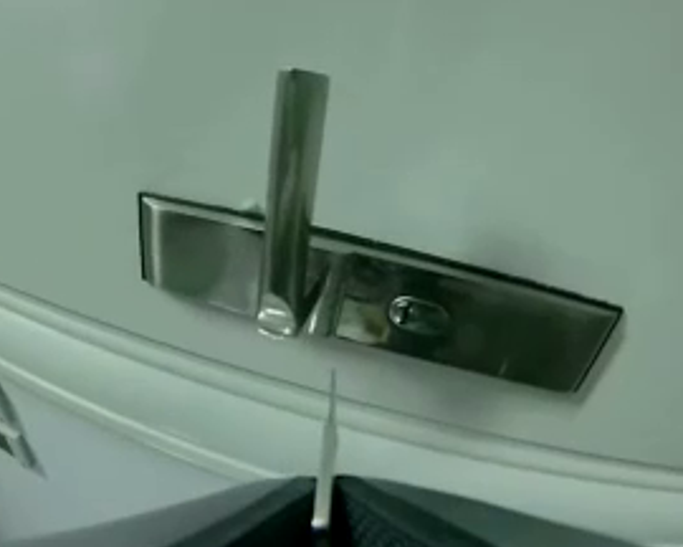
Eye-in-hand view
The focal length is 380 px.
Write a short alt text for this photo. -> A gripper in front of a metal door handle and lock plate on a pale door.
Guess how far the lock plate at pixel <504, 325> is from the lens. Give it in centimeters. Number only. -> 22.9
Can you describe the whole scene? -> A metal lever handle and a long metal plate with a keyhole are mounted on a pale, greenish-looking door, and the view is tilted so the plate runs across the picture. At the bottom, dark gripper fingers come together around a thin, pointed, light-coloured piece. Pale trim runs below the plate, and part of another metal piece shows at the left edge.
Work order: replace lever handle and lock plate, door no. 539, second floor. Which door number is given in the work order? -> The work order gives door number 539.
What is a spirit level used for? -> A spirit level is used to check whether a surface is truly horizontal or vertical.
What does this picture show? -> It shows a shiny metal door handle on a long plate with a keyhole, fixed to a pale surface, with dark gripper fingers at the bottom edge.
